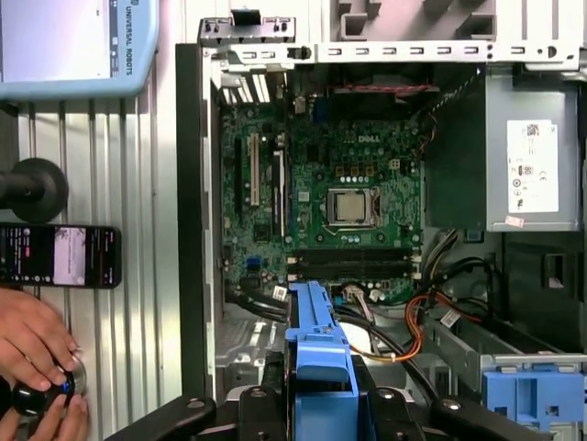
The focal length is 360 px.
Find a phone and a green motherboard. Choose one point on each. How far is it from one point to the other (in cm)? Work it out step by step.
Phone: at (78, 256), depth ~ 45.3 cm
Green motherboard: at (318, 192), depth ~ 44.5 cm
Gap across the image ~ 31.2 cm
Depth gap = 45.3 - 44.5 = 0.8 cm
Total distance = sqrt(gap across the image**2 + depth gap**2) = sqrt(31.2**2 + 0.8**2) = 31.2 cm
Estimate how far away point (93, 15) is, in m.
0.42
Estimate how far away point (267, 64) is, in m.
0.30
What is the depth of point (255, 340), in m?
0.37
